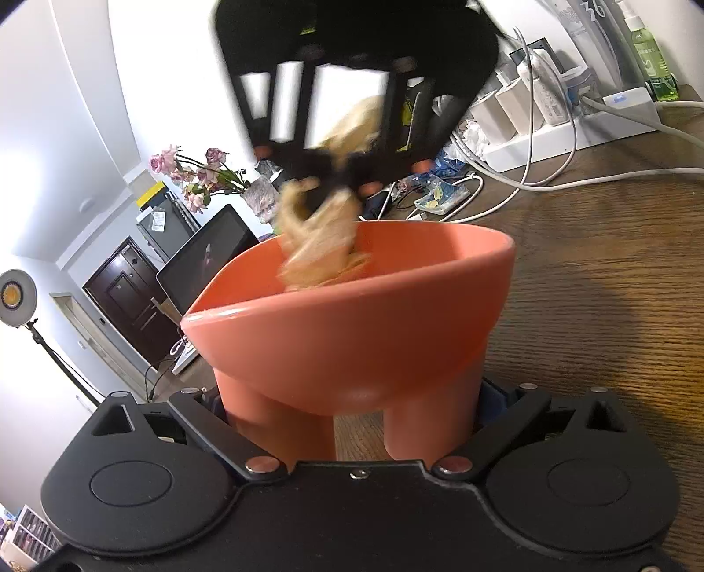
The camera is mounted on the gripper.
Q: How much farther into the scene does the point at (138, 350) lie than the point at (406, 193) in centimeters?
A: ~375.9 centimetres
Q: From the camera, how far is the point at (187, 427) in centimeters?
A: ~7.7 centimetres
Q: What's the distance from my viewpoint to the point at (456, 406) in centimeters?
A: ~9.6 centimetres
